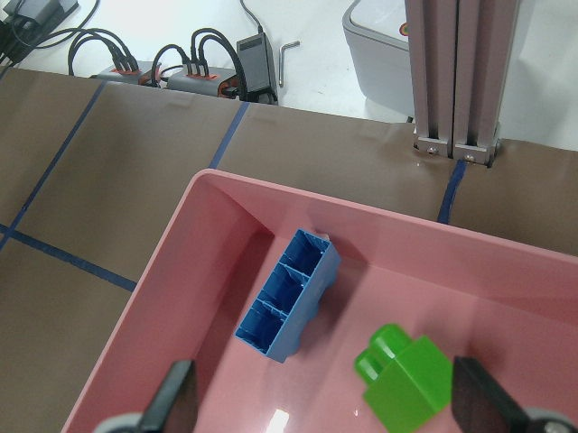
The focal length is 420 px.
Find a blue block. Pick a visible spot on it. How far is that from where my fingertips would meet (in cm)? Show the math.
Where the fingertips would meet: pixel (321, 367), depth: about 16.0 cm
Blue block: pixel (285, 304), depth: about 33.6 cm
Ahead = object depth - fingertip depth = 33.6 - 16.0 = 17.6 cm
Right of the fingertips: about -1.6 cm
Down from the fingertips: about 1.3 cm
Total distance = sqrt(ahead^2 + right^2 + down^2) = sqrt(17.6^2 + (-1.6)^2 + 1.3^2) = 17.7 cm
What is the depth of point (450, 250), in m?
0.270
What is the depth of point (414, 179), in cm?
38.2
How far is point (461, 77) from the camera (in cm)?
28.4
